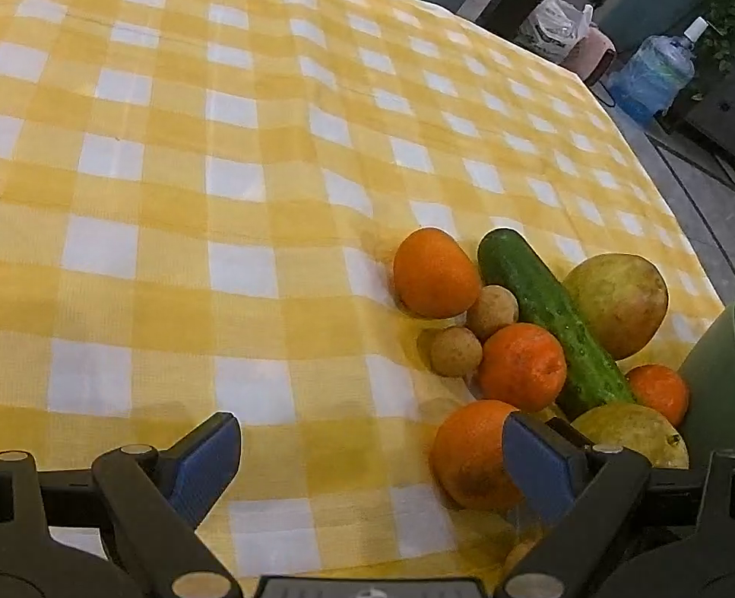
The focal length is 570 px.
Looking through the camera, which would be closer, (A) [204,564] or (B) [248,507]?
(A) [204,564]

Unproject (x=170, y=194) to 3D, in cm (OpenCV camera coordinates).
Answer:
(-9.1, -4.8, 24.9)

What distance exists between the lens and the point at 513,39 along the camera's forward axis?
6.437 feet

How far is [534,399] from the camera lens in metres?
0.255

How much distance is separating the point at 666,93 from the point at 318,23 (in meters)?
2.285

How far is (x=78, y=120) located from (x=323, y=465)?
0.651 ft

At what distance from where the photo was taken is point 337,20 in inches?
17.03

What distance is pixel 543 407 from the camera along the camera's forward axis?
0.854ft

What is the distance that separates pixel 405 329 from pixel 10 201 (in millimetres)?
190

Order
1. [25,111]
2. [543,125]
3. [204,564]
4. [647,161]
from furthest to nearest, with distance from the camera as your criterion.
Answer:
[647,161], [543,125], [25,111], [204,564]

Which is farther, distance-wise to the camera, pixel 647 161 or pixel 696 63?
pixel 696 63

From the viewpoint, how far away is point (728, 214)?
232.4 centimetres

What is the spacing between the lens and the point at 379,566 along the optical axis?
19.6 centimetres

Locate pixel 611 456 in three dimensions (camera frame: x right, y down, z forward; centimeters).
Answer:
(4.5, 2.9, 9.6)

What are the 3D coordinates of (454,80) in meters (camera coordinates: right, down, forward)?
(0.075, -0.190, 0.468)

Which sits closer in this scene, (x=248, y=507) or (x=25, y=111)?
(x=248, y=507)

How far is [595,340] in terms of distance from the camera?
0.286 metres

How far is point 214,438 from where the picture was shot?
0.123 metres

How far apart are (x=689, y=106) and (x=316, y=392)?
2.859 m

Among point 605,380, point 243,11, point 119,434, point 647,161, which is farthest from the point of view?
point 647,161

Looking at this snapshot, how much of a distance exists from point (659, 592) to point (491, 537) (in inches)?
7.27

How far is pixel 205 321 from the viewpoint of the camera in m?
0.222

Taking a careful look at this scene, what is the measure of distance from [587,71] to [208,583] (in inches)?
92.01
